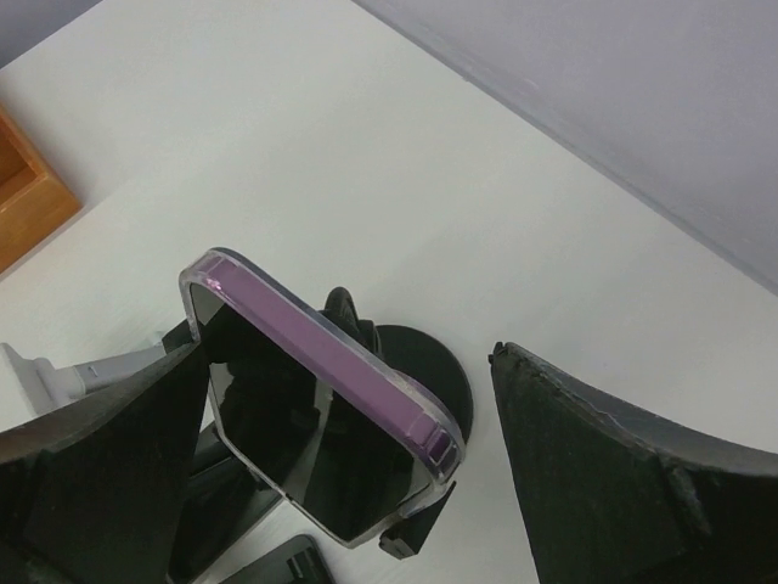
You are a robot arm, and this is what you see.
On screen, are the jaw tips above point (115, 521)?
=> yes
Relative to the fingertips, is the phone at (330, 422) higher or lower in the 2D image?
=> lower
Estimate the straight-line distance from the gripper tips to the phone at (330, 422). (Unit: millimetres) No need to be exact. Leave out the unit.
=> 28
